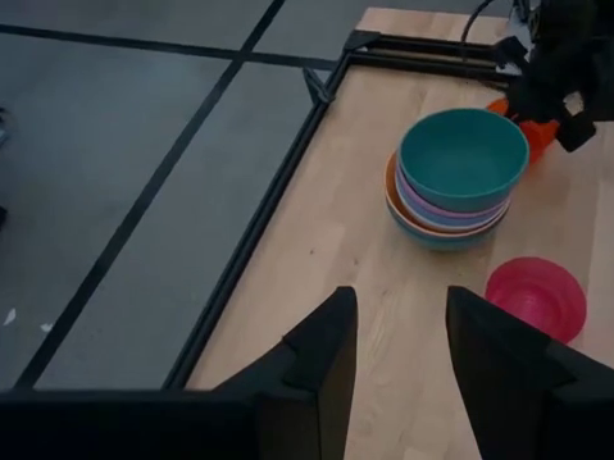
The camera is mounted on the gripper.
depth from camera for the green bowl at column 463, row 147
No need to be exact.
approximately 55 centimeters
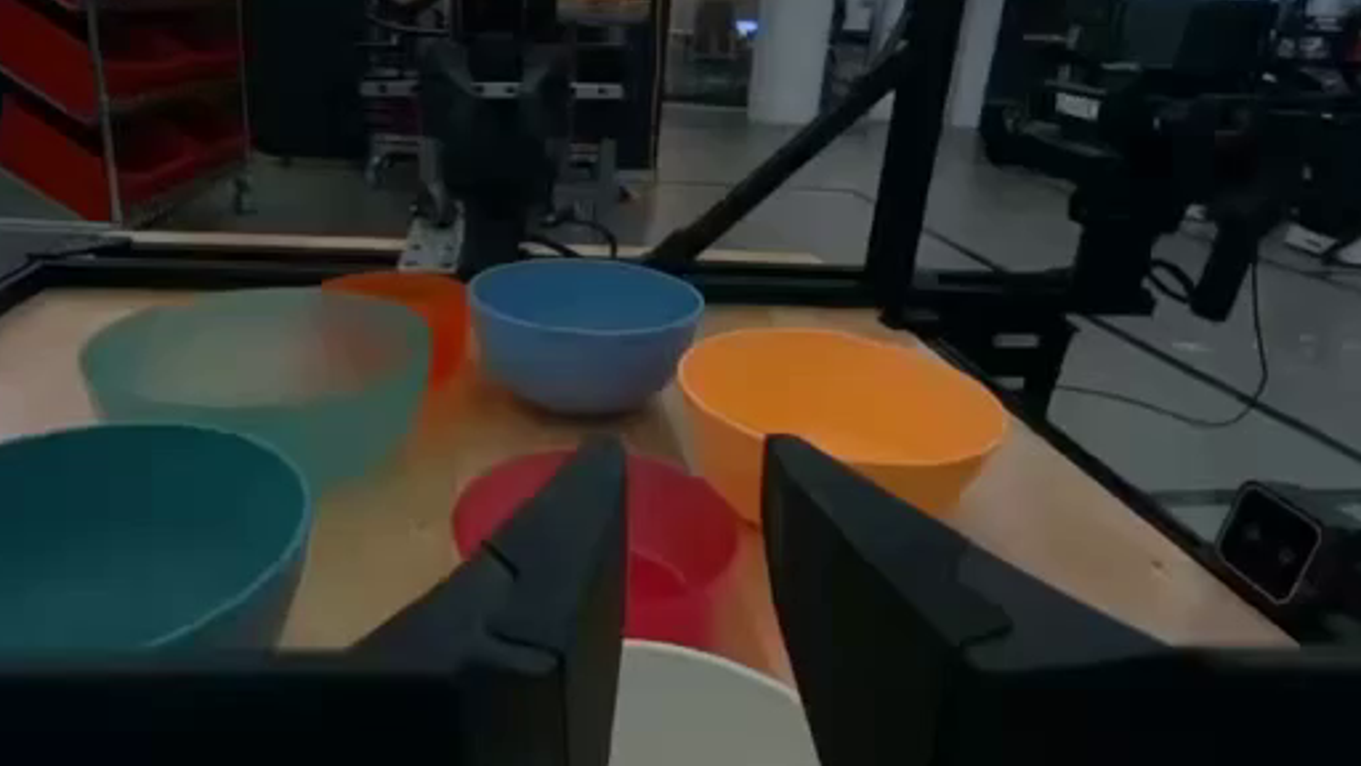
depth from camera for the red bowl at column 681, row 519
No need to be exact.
approximately 39 centimeters
